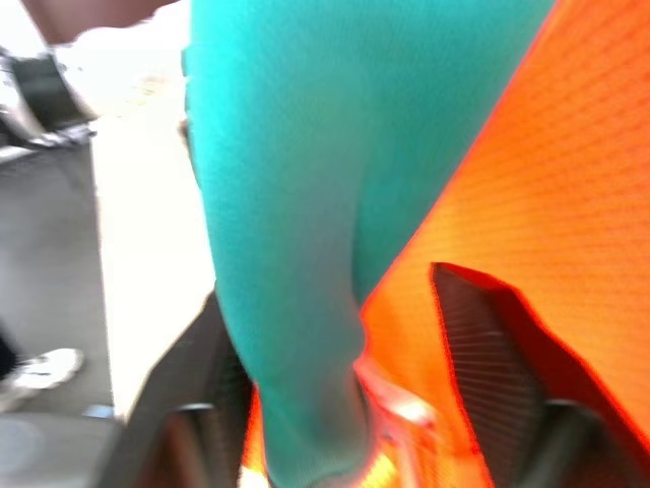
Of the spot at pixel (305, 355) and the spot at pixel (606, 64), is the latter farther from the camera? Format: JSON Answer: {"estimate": true}
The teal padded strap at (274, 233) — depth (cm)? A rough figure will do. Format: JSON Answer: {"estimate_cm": 6}
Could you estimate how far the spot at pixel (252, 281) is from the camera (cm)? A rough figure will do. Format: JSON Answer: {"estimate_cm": 6}
